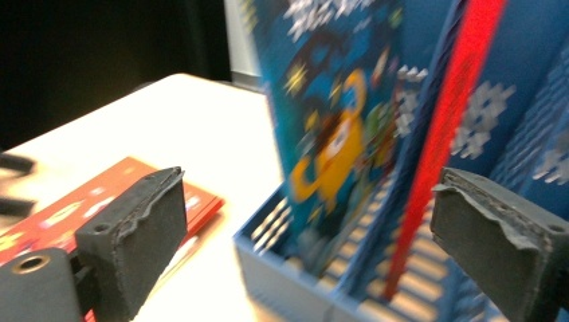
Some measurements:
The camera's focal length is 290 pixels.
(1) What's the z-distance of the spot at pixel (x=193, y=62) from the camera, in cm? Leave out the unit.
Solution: 160.5
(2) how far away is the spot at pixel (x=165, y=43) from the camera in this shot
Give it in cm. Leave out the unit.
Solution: 162.8
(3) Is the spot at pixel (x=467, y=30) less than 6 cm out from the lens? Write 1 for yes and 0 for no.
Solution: 0
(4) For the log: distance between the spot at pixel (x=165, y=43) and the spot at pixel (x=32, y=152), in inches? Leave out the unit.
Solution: 53.8
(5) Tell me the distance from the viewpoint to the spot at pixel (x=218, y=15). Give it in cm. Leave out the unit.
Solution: 146.1
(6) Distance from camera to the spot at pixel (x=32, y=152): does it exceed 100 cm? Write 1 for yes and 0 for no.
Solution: 0
